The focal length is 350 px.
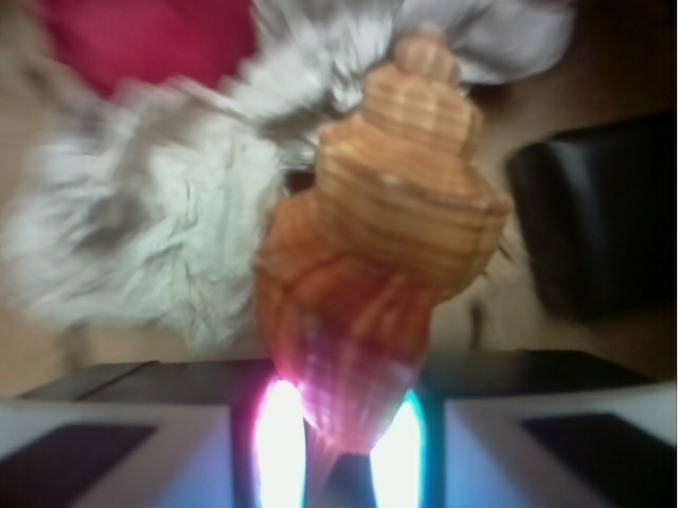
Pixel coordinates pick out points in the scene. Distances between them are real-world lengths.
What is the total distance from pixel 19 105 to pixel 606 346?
191mm

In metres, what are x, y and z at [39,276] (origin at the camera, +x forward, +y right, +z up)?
(0.089, -0.076, -0.005)

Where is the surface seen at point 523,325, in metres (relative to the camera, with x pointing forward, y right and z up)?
(0.106, 0.062, -0.021)

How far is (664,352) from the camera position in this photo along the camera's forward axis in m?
0.11

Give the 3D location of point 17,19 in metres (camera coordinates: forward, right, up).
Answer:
(0.081, -0.083, 0.065)

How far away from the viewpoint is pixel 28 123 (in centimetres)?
8.8

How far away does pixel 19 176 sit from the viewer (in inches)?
3.49

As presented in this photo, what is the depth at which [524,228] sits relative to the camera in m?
0.10

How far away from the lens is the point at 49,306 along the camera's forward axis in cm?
8.9

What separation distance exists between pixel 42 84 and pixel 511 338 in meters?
0.15

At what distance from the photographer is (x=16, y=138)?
0.289 ft

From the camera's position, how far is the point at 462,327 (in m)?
0.11

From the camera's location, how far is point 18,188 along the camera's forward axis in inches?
3.49

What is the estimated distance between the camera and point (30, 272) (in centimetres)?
8.9
